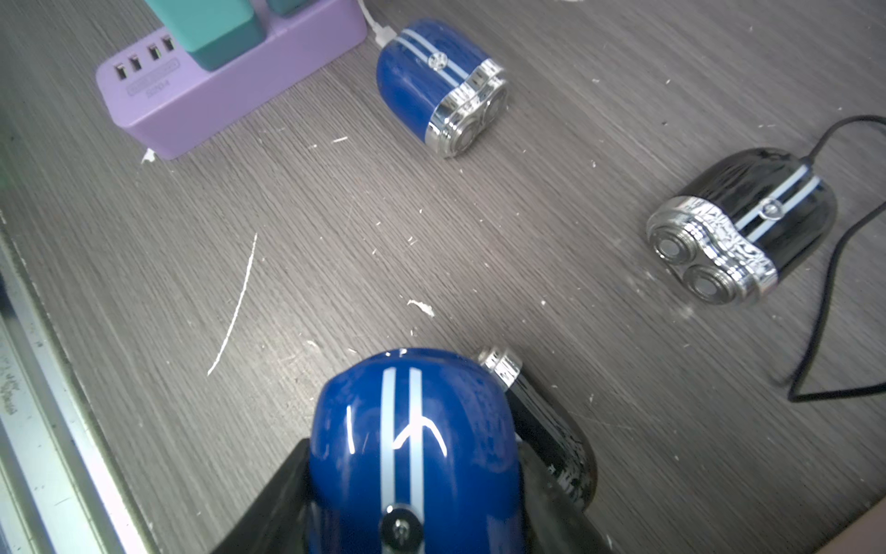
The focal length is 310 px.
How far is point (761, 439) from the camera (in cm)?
14.6
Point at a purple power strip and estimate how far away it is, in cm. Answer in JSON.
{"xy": [173, 102], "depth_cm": 17.4}
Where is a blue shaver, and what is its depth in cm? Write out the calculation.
Position in the image: (441, 79)
Endpoints: (393, 39), (486, 127)
Apparent size = √((486 − 393)² + (127 − 39)²) = 128 px
True size ≈ 6.7 cm
Depth = focal length × true size / apparent size = 310 × 6.7 / 128 = 16.2 cm
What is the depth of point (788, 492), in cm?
14.1
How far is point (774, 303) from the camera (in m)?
0.16
